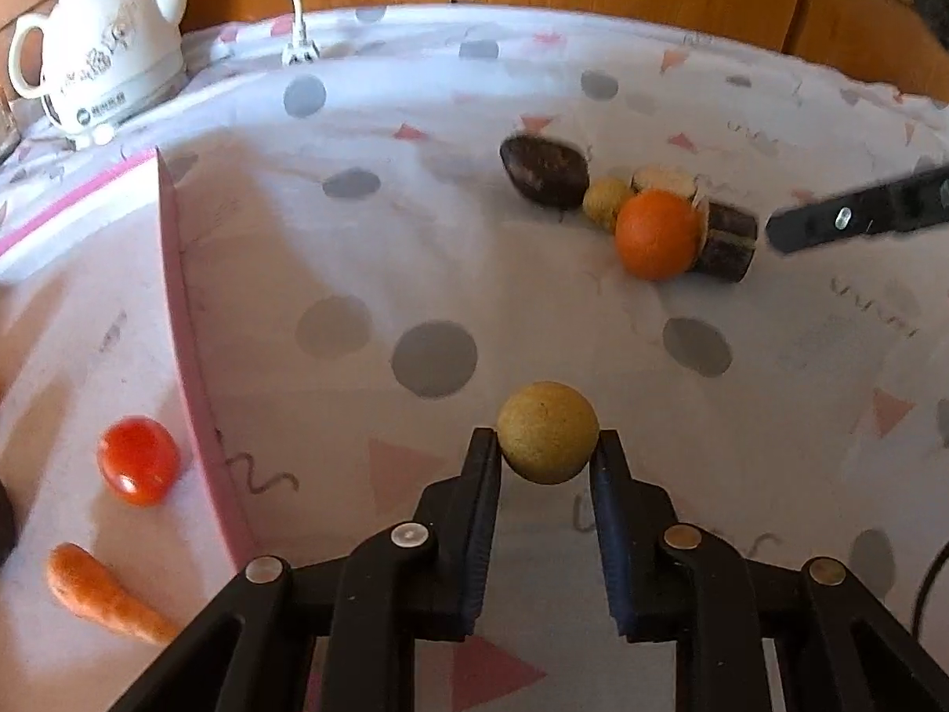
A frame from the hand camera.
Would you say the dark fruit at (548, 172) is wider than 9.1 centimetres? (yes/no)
No
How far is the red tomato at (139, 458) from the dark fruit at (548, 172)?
20.8 centimetres
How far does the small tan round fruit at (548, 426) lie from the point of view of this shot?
10.3 centimetres
